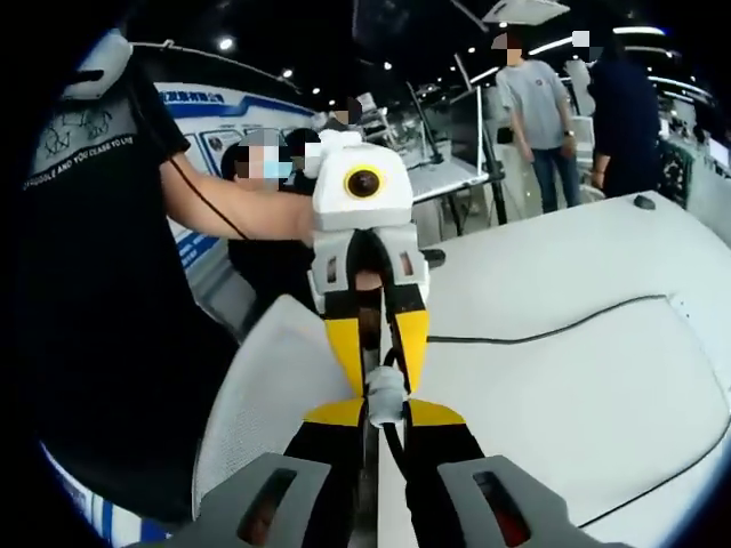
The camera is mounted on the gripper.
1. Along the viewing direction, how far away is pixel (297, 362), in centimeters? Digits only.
34.6
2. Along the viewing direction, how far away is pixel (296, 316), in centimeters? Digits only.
37.9
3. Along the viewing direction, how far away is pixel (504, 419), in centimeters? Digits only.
23.3
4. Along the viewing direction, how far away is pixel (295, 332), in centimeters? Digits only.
36.9
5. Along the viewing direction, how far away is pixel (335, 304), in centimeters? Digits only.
15.4
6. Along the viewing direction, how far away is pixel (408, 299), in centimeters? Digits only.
15.7
